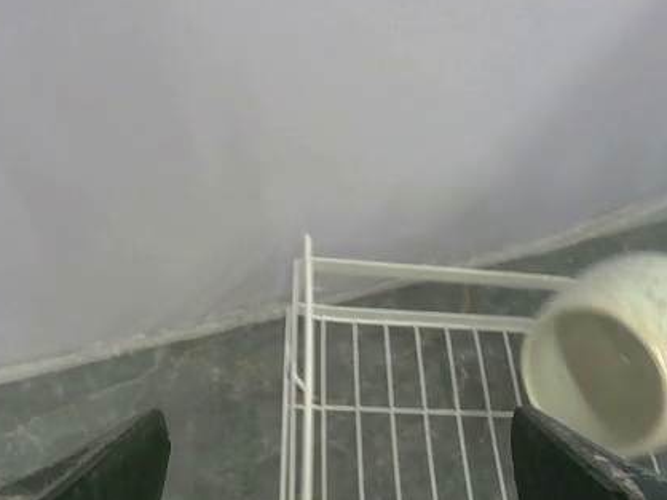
Would a sideways shift to the camera's right take the gripper away from or toward the cream mug?
A) away from B) toward
Answer: B) toward
Should a rope on the cream mug be pulled leftwards to centre it in the frame?
A) yes B) no
Answer: A) yes
